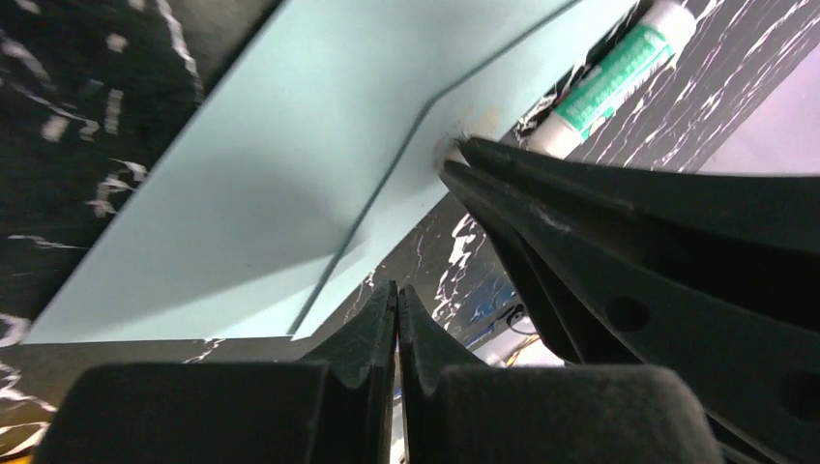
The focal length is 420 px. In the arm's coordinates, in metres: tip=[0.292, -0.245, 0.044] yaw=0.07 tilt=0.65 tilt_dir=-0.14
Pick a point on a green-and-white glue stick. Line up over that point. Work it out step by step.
Green-and-white glue stick: at (658, 38)
Going straight down, the gripper lands at: (356, 237)
Gap right in the picture: about 0.136 m
Gap up in the picture: about 0.041 m
Picture right, in the arm's axes = (cos(yaw), sin(yaw)) = (cos(0.07), sin(0.07)) = (0.998, 0.070)
Picture up, in the arm's axes = (-sin(yaw), cos(yaw)) = (-0.070, 0.998)
Move = gap right * picture right + gap up * picture up = 0.136 * (0.998, 0.070) + 0.041 * (-0.070, 0.998) = (0.133, 0.050) m
New position = tip + move = (0.292, -0.245) + (0.133, 0.050) = (0.425, -0.195) m
Distance to move = sqrt(0.133^2 + 0.050^2) = 0.142 m
Lined up already (within 0.02 m)? 0.142 >= 0.02, so no
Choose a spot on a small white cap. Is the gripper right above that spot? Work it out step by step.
Small white cap: at (553, 140)
Going straight down, the gripper lands at: (356, 237)
Gap right in the picture: about 0.098 m
Gap up in the picture: about 0.002 m
Picture right, in the arm's axes = (cos(yaw), sin(yaw)) = (cos(0.07), sin(0.07)) = (0.998, 0.070)
Picture up, in the arm's axes = (-sin(yaw), cos(yaw)) = (-0.070, 0.998)
Move = gap right * picture right + gap up * picture up = 0.098 * (0.998, 0.070) + 0.002 * (-0.070, 0.998) = (0.098, 0.009) m
New position = tip + move = (0.292, -0.245) + (0.098, 0.009) = (0.390, -0.236) m
Distance to move = sqrt(0.098^2 + 0.009^2) = 0.098 m
Lined up (within 0.02 m)? 0.098 >= 0.02, so no
